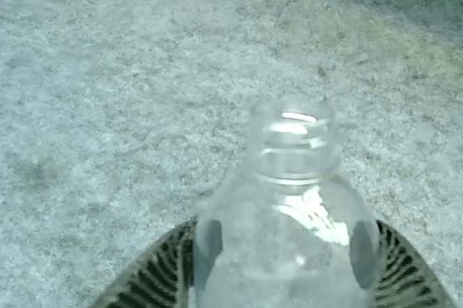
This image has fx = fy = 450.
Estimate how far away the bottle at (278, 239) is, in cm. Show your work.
Actual size ≈ 4.5 cm
Endpoints: (195, 239), (378, 241)
Apparent size = sqrt((378 - 195)^2 + (241 - 239)^2) = 183 px
Depth = focal length * actual size / apparent size = 450 * 4.5 / 183 = 11.1 cm
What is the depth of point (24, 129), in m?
0.251
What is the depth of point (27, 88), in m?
0.269
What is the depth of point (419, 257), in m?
0.104
